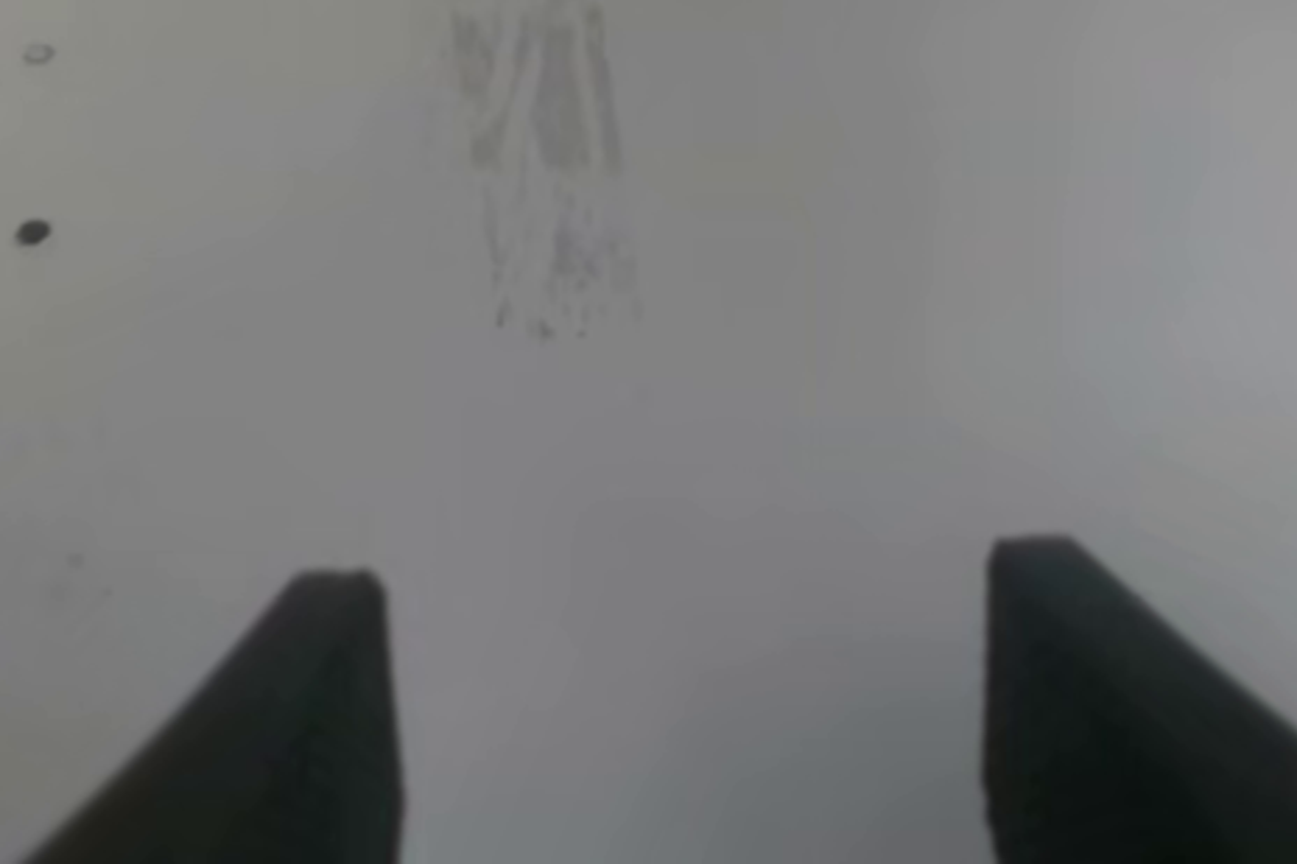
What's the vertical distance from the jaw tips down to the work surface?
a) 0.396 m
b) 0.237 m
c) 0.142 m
b
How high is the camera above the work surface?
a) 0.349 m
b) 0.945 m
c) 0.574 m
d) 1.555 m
a
